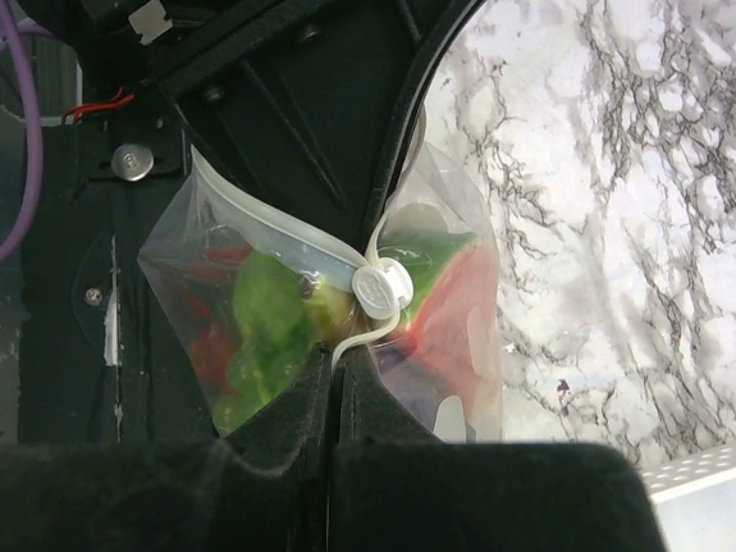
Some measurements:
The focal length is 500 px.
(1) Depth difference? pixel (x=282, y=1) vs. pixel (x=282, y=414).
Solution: ~2.2 cm.
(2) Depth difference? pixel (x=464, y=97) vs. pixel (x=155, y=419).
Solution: ~8.6 cm.
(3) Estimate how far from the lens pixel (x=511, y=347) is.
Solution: ~35.7 cm.
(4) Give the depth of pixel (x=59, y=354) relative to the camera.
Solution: ~32.9 cm.
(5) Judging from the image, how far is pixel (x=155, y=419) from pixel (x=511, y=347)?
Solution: ~24.8 cm.
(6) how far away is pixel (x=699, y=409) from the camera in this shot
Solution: ~35.6 cm.
